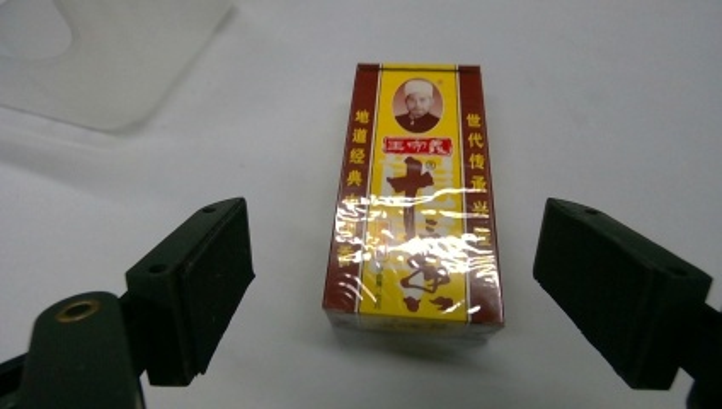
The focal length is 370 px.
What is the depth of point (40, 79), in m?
0.155
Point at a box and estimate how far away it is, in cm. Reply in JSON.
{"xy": [412, 275], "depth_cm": 12.5}
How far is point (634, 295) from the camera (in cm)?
7.0
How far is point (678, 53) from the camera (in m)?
0.210
